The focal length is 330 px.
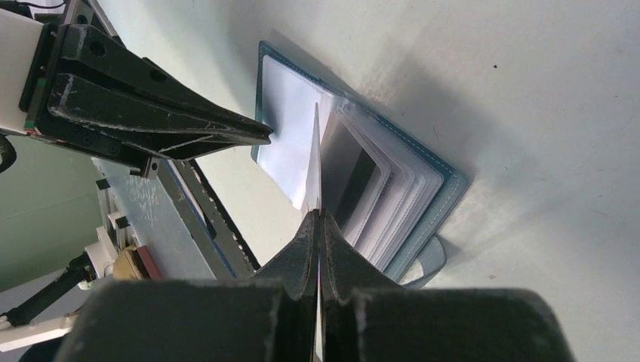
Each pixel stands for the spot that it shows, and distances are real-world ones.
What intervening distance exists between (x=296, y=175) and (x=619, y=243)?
0.173 meters

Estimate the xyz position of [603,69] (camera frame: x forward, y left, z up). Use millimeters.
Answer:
(107, -93, 37)

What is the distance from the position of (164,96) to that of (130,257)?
24.90 inches

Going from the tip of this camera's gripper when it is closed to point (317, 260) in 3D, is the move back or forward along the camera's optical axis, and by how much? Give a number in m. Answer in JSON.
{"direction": "back", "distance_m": 0.060}

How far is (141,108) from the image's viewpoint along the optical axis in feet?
0.617

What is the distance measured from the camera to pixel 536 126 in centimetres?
12.6

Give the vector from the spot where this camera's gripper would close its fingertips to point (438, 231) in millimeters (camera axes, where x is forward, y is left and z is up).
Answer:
(24, -63, -10)

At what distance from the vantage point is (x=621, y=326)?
127mm

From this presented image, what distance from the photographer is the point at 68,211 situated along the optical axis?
1.603 metres

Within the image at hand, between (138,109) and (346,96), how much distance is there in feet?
0.394

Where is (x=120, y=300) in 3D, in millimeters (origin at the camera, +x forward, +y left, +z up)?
(32, 20, -12)

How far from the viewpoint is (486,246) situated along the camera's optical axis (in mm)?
157

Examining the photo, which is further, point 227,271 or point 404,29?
point 227,271

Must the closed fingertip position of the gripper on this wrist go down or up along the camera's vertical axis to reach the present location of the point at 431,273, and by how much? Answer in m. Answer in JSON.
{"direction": "down", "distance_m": 0.035}

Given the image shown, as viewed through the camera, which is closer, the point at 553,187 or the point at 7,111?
the point at 553,187

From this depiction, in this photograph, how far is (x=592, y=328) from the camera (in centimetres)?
13.5

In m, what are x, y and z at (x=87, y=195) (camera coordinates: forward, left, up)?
(1.606, 1.175, -0.073)

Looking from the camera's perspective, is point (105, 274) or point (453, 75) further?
point (105, 274)

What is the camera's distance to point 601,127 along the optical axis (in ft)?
0.368

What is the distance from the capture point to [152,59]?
37.7 cm

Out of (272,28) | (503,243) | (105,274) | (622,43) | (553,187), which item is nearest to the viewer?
(622,43)

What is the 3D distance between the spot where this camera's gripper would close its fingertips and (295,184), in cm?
9.0

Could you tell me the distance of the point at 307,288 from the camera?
0.067 metres

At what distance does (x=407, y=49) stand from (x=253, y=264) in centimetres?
28.1

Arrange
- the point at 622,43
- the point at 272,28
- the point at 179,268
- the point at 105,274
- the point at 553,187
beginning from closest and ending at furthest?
the point at 622,43 < the point at 553,187 < the point at 272,28 < the point at 179,268 < the point at 105,274

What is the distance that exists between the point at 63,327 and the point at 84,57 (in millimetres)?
978

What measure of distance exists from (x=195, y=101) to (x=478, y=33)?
163 millimetres
